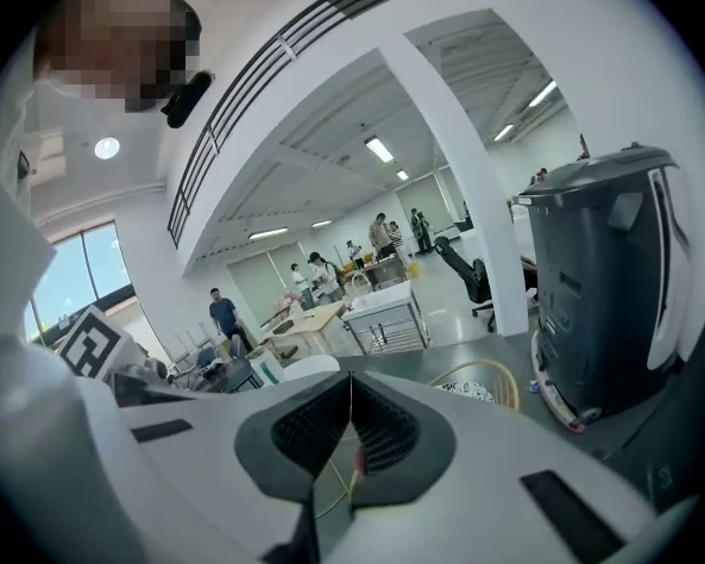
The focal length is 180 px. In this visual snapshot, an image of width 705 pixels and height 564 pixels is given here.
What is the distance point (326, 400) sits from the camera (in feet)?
0.269

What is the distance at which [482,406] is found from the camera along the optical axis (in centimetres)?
5.5

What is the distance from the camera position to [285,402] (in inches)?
2.65

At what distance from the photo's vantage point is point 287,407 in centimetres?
6.4

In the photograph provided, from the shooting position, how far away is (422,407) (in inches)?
2.50

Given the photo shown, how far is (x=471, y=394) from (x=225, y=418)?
651mm

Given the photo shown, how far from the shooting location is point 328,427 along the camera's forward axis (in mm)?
83

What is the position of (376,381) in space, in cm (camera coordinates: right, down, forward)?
(1.3, 5.6, 9.3)

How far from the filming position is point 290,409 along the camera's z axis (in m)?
0.062

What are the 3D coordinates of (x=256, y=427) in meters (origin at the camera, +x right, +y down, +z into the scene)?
(-0.035, 0.052, 0.049)

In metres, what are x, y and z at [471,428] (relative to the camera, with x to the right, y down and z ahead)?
(0.042, 0.052, 0.045)

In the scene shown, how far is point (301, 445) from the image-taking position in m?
0.063

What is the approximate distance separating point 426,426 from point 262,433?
0.059 m

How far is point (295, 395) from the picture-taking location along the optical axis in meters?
0.074
